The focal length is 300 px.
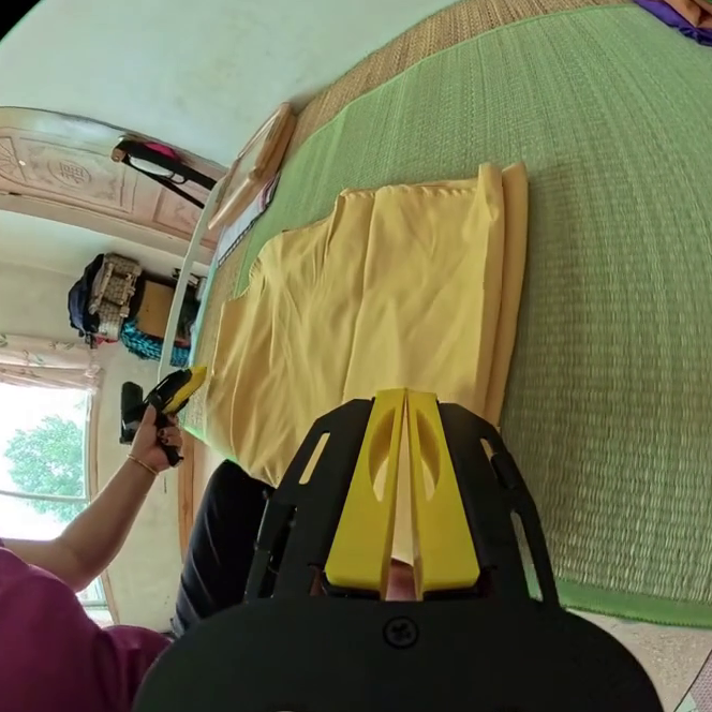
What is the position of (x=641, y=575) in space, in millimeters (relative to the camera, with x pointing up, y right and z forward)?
(-136, 181, 98)

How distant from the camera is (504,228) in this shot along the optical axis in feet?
0.73

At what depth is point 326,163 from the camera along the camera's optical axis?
0.59m

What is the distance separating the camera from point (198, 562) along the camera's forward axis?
453 mm

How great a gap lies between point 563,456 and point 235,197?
1025mm

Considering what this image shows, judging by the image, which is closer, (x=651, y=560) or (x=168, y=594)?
(x=651, y=560)

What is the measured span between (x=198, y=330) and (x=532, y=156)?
3.509ft

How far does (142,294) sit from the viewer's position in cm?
215.2

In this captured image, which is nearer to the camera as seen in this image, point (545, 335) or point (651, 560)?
point (651, 560)

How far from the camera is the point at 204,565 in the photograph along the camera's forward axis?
1.466 ft

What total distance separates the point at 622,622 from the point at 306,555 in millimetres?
231

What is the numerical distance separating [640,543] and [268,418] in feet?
1.50

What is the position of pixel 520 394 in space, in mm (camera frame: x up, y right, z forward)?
(-26, 125, 205)

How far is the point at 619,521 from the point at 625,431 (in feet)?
0.20

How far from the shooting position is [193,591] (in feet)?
1.38

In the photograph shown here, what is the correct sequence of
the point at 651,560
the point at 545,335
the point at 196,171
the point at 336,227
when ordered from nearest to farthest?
the point at 651,560, the point at 545,335, the point at 336,227, the point at 196,171

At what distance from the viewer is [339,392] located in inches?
13.75

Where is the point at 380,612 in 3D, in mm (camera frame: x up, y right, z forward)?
(-46, 3, 42)

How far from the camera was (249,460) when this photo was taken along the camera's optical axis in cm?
42.4

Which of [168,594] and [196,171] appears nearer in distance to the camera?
[196,171]

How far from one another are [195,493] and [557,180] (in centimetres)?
369.9

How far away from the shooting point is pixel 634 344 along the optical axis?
15.1cm

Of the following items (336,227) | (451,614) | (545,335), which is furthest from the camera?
(336,227)
